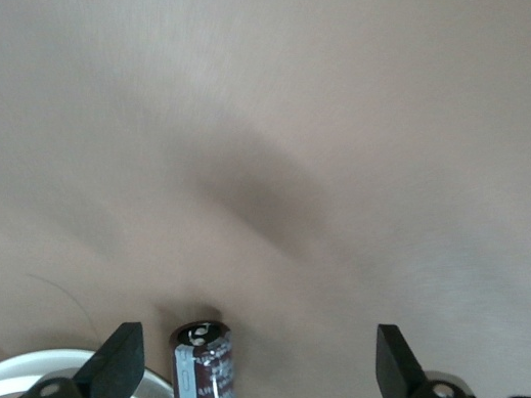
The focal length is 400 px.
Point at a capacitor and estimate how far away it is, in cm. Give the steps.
Pixel: (203, 381)
Opposite edges: (173, 380), (233, 377)
Size in the image = √((233 − 173)² + (380 − 377)²) = 60 px
Actual size ≈ 2.8 cm
Depth = focal length × actual size ÷ size in the image = 400 × 2.8 ÷ 60 = 18.7 cm
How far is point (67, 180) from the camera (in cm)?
19.5
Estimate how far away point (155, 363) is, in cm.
21.4
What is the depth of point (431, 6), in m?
0.183
